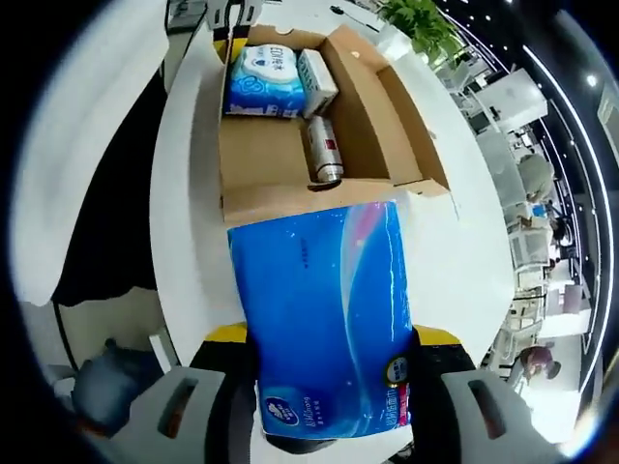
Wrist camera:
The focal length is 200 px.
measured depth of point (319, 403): 75 millimeters
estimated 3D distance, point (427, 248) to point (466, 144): 646 millimeters
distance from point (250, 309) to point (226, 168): 183 millimeters
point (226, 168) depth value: 205 millimeters
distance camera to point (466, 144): 637 millimeters
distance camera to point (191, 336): 157 millimeters
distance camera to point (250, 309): 84 millimeters
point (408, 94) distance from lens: 293 millimeters
